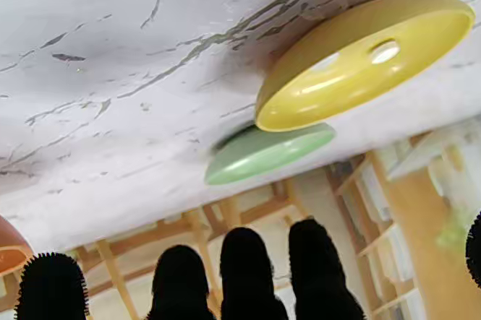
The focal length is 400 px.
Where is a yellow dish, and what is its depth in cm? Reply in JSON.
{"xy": [390, 55], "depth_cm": 19.6}
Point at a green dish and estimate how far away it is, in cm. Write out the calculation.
Location: (255, 152)
Endpoints: (207, 169), (324, 123)
Size in the image = sqrt((324 - 207)**2 + (169 - 123)**2) = 126 px
Real size ~ 8.2 cm
Depth = focal length * real size / size in the image = 400 * 8.2 / 126 = 26.0 cm
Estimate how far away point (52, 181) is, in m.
0.207
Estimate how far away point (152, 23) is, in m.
0.112
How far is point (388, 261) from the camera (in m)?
0.720
